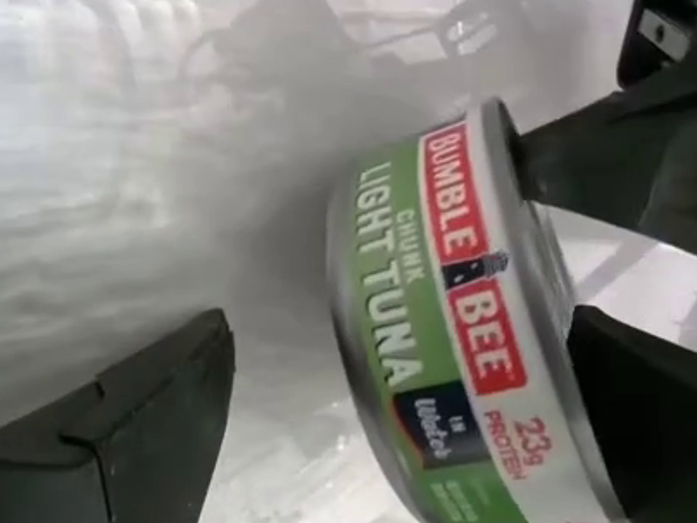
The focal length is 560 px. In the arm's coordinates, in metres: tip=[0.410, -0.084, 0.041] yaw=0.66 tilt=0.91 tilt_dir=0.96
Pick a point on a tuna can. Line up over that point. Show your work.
Tuna can: pixel (449, 278)
Going straight down, the gripper lands at: (304, 317)
Offset right in the image ≈ -0.009 m (measured in the arm's xy plane; from this camera angle, the point appears right of the landing spot)
Offset up in the image ≈ 0.015 m
Image right, in the arm's axes = (cos(yaw), sin(yaw)) = (cos(0.66), sin(0.66)) = (0.790, 0.613)
Image up, in the arm's axes = (-sin(yaw), cos(yaw)) = (-0.613, 0.790)
Move = offset right × image right + offset up × image up = -0.009 × (0.790, 0.613) + 0.015 × (-0.613, 0.790) = (-0.016, 0.006) m
Target = tip + move = (0.410, -0.084) + (-0.016, 0.006) = (0.394, -0.078) m
Distance to move = √((-0.016)² + 0.006²) = 0.017 m
Lined up to begin with (within 0.02 m)? 0.017 < 0.02, so yes
